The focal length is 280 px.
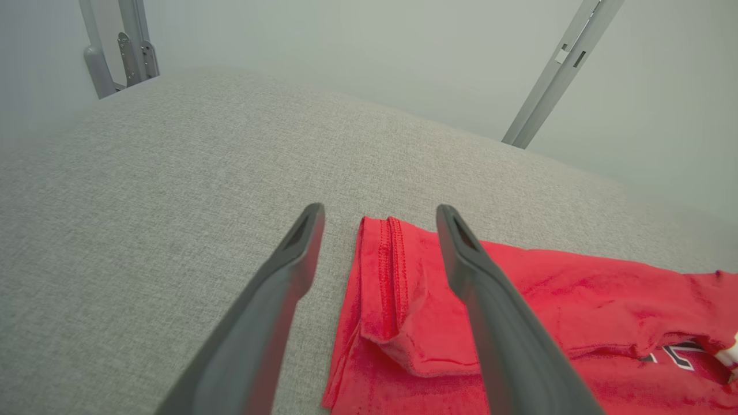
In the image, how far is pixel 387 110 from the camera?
41.2cm

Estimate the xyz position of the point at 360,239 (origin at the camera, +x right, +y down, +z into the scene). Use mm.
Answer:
(-6, 30, 201)

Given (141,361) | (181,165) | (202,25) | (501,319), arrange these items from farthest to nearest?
1. (202,25)
2. (181,165)
3. (141,361)
4. (501,319)

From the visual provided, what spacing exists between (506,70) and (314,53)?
44.9cm

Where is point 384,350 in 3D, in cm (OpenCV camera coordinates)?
(0.9, 8.1, 14.7)

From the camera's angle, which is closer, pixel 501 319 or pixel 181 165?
pixel 501 319

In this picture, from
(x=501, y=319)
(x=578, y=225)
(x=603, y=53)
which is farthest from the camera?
(x=603, y=53)

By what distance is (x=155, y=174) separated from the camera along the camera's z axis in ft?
0.698

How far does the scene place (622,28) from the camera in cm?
55.5

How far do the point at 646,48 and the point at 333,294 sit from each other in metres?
0.822

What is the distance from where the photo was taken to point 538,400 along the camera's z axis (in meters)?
0.050

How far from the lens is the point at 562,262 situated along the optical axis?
0.224 m

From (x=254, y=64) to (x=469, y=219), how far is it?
0.690 metres

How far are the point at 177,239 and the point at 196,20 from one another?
2.378ft

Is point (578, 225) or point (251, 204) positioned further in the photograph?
point (578, 225)

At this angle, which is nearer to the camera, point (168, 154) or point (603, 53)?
point (168, 154)

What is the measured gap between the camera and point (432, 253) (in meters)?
0.214

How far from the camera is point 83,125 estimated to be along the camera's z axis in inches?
9.59

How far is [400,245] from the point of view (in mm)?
198

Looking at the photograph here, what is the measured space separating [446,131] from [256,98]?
0.855ft

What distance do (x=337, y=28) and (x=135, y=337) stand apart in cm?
67.2

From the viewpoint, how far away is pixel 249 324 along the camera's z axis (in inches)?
2.42

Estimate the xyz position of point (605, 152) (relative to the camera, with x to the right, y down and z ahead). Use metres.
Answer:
(0.615, -0.118, 0.709)
